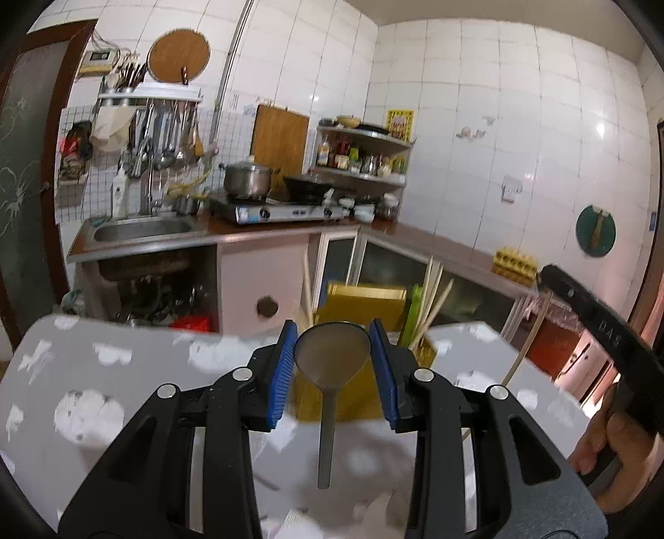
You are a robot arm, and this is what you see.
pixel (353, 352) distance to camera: 0.4 ft
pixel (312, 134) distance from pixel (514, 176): 4.9 ft
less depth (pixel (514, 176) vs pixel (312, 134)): pixel (514, 176)
